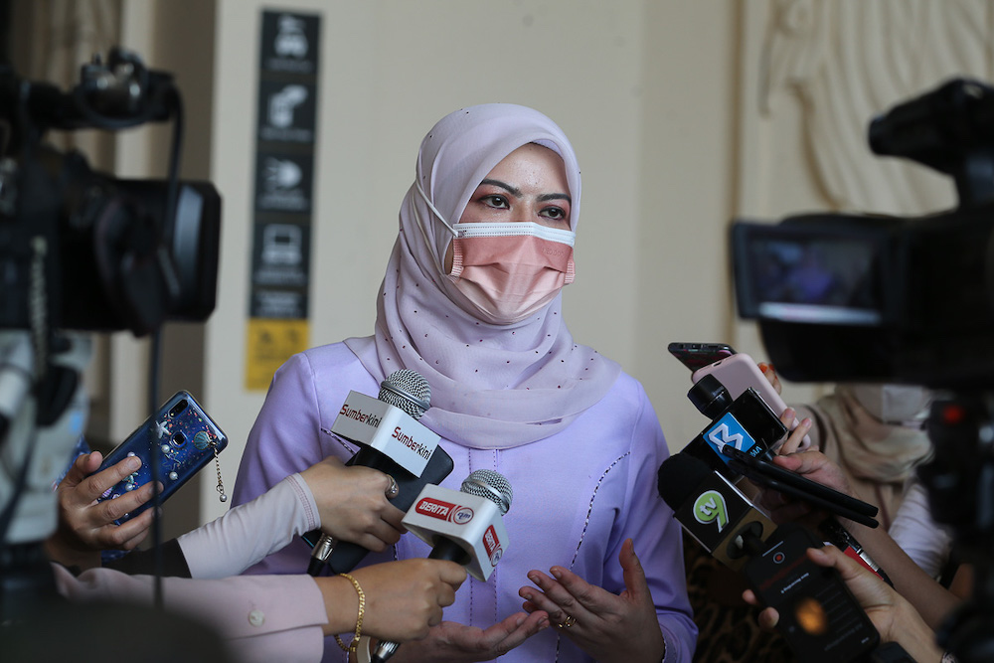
To grasp the white sleeve at (250, 531), what opening width is needed (metres)? Return JSON.
=> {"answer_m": 0.08}
Any idea how wide the phone with blue case at (170, 446) is (metres)? Return JSON.
=> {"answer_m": 0.07}
Please, the length of the recording smartphone at (799, 487) (metres)? Return JSON.
=> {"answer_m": 0.16}
